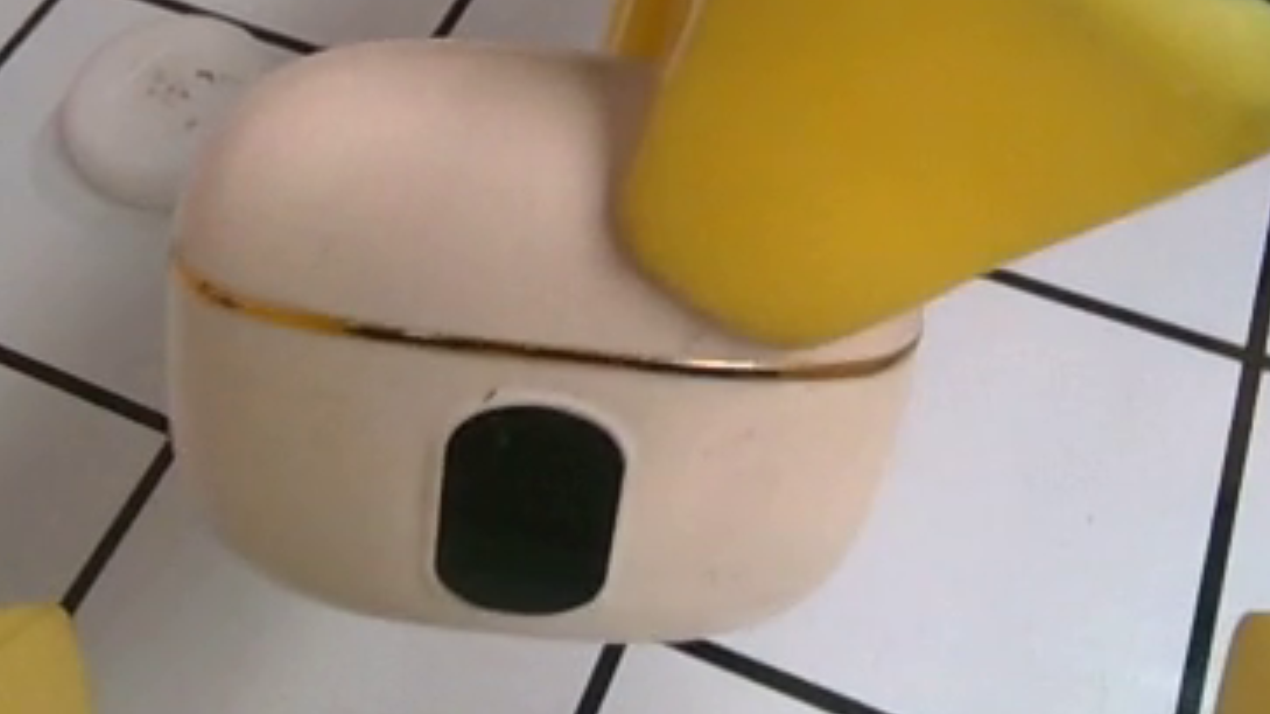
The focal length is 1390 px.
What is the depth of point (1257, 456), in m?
0.28
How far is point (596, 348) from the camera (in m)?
0.09
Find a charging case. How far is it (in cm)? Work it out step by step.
Location: (533, 379)
Edge pixels: (170, 305), (907, 384)
Size in pixels = √((907 - 170)² + (384 - 305)²) = 741 px
Real size ≈ 5.1 cm
Distance = focal length × real size / size in pixels = 1390 × 5.1 / 741 = 9.6 cm
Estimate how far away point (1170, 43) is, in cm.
6.9
